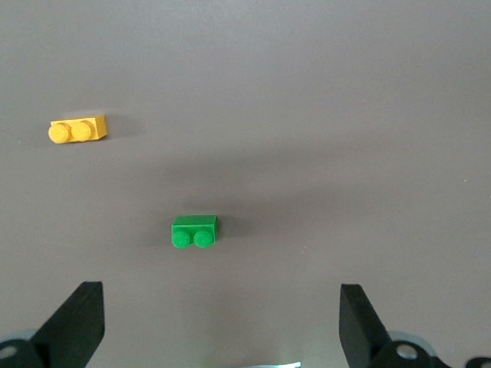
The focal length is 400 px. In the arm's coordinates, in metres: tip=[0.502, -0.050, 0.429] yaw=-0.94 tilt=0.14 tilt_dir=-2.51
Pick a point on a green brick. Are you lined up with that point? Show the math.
Green brick: pixel (196, 230)
Going straight down, the gripper lands at: (241, 115)
Gap right in the image ~ -0.067 m
Gap up in the image ~ -0.156 m
Image right, in the arm's axes = (cos(yaw), sin(yaw)) = (cos(-0.94), sin(-0.94)) = (0.590, -0.808)
Image up, in the arm's axes = (-sin(yaw), cos(yaw)) = (0.808, 0.590)
Move = gap right * image right + gap up * image up = -0.067 * (0.590, -0.808) + (-0.156) * (0.808, 0.590) = (-0.166, -0.038) m
Goal = tip + move = (0.502, -0.050) + (-0.166, -0.038) = (0.336, -0.088) m
Length of the move = sqrt((-0.166)**2 + (-0.038)**2) = 0.170 m
Lined up (within 0.02 m)? 0.170 >= 0.02, so no
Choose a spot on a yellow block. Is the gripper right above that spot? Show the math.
Yellow block: pixel (84, 128)
Going straight down, the gripper lands at: (241, 115)
Gap right in the image ~ -0.210 m
Gap up in the image ~ -0.005 m
Image right, in the arm's axes = (cos(yaw), sin(yaw)) = (cos(-0.94), sin(-0.94)) = (0.590, -0.808)
Image up, in the arm's axes = (-sin(yaw), cos(yaw)) = (0.808, 0.590)
Move = gap right * image right + gap up * image up = -0.210 * (0.590, -0.808) + (-0.005) * (0.808, 0.590) = (-0.128, 0.167) m
Goal = tip + move = (0.502, -0.050) + (-0.128, 0.167) = (0.374, 0.117) m
Length of the move = sqrt((-0.128)**2 + 0.167**2) = 0.210 m
Lined up (within 0.02 m)? 0.210 >= 0.02, so no
